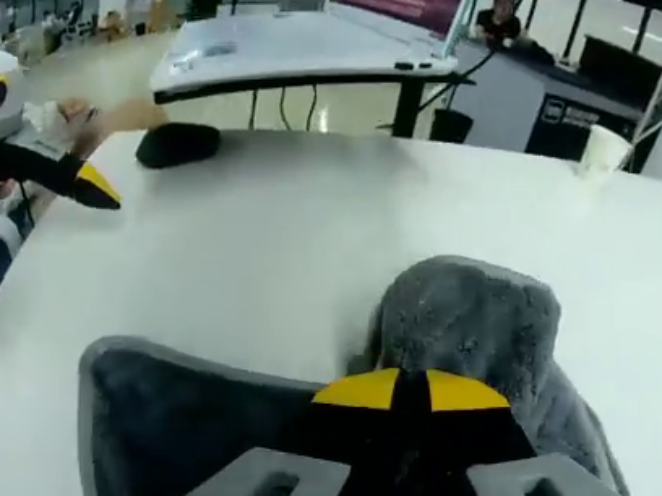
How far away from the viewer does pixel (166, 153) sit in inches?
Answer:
13.1 inches
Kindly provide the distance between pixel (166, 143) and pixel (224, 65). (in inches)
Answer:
6.3 inches
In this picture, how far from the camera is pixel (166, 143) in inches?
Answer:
13.3 inches
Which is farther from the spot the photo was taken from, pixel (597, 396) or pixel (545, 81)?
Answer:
pixel (545, 81)
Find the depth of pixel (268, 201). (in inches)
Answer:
12.2 inches
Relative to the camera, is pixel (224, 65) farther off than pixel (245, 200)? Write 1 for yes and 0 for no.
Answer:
0
